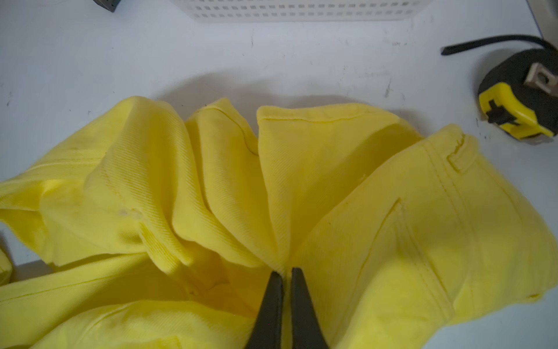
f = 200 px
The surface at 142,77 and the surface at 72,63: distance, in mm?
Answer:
108 mm.
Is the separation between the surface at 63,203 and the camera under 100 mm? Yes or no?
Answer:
No.
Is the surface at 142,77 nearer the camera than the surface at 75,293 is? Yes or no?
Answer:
No.
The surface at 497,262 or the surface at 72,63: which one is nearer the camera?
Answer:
The surface at 497,262.
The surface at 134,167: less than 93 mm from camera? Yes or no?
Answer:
No.
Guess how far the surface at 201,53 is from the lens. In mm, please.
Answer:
249 mm.
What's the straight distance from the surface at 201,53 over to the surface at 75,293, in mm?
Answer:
262 mm.
